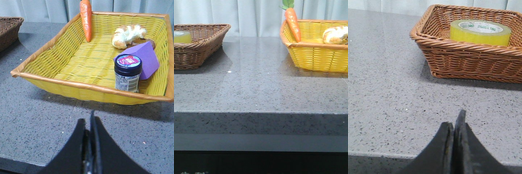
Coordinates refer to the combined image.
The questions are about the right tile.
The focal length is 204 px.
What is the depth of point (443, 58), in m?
0.286
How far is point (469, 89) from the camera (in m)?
0.298
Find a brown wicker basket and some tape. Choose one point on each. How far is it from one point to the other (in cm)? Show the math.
Brown wicker basket: pixel (489, 62), depth ≈ 28.8 cm
Tape: pixel (480, 33), depth ≈ 33.5 cm
Difference in the image plane ≈ 5.5 cm
Depth difference = 33.5 − 28.8 = 4.7 cm
Total distance = √(difference in the image plane² + depth difference²) = √(5.5² + 4.7²) = 7.2 cm
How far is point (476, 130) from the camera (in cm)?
22.1
